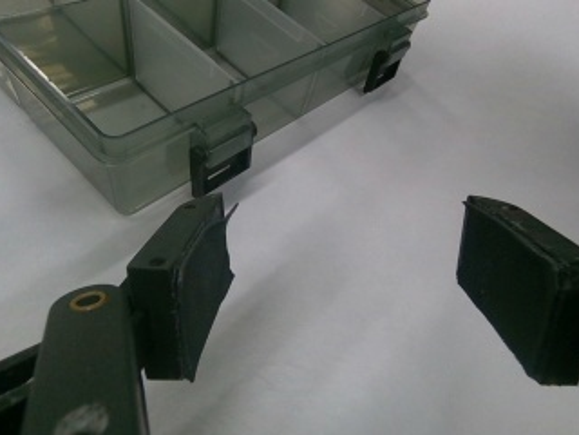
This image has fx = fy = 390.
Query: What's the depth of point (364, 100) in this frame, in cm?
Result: Maybe 21.4 cm.
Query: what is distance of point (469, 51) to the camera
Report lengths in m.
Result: Point (469, 51) sits about 0.275 m away.
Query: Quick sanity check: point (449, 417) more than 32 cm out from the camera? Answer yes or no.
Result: No
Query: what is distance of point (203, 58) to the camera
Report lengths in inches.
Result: About 5.5 in from the camera.
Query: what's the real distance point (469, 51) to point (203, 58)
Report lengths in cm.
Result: 21.8 cm or so.
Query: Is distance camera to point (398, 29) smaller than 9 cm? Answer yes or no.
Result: No
